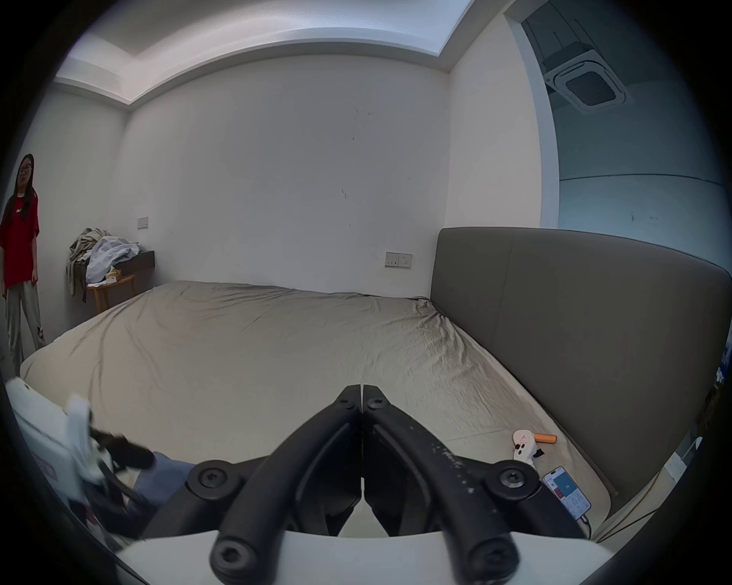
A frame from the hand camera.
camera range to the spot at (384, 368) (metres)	0.652
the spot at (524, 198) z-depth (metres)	0.622
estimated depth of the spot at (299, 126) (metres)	1.110
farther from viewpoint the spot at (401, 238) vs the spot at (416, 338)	spot at (401, 238)
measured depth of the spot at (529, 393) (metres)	0.487
